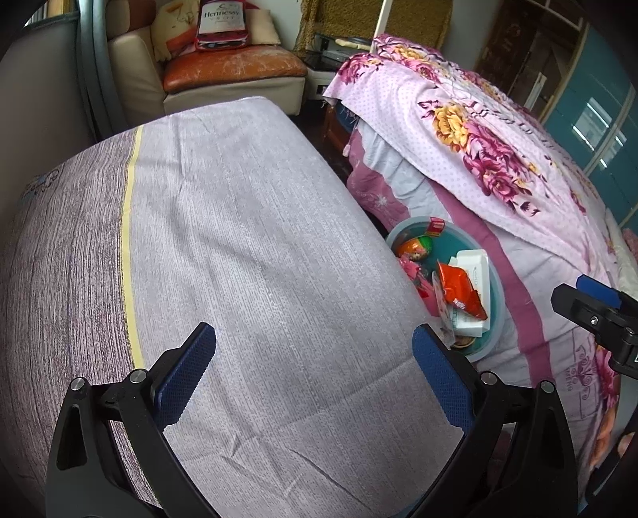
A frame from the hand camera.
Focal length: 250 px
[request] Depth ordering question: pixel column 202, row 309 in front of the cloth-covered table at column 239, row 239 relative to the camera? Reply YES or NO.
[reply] YES
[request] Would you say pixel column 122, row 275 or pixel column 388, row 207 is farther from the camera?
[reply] Pixel column 388, row 207
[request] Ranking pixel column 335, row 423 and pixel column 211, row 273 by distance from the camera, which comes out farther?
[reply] Pixel column 211, row 273
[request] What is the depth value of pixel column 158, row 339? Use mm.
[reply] 162 mm
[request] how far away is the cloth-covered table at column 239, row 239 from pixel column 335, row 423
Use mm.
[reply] 179 mm
